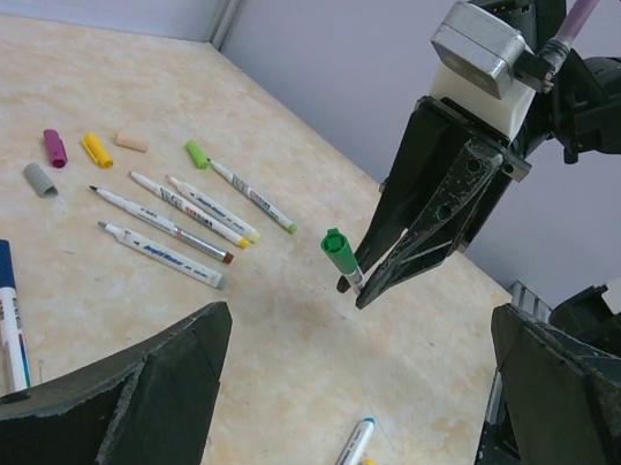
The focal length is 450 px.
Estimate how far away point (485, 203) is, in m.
0.295
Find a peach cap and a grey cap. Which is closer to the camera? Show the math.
Peach cap: pixel (130, 139), depth: about 46.1 cm
Grey cap: pixel (39, 181), depth: about 35.4 cm
Comparison: 35.4 < 46.1
Answer: grey cap
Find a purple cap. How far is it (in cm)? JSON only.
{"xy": [54, 147], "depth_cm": 38.8}
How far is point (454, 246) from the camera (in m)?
0.318
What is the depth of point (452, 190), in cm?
26.5
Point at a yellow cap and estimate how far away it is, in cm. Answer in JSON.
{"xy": [96, 149], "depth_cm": 42.0}
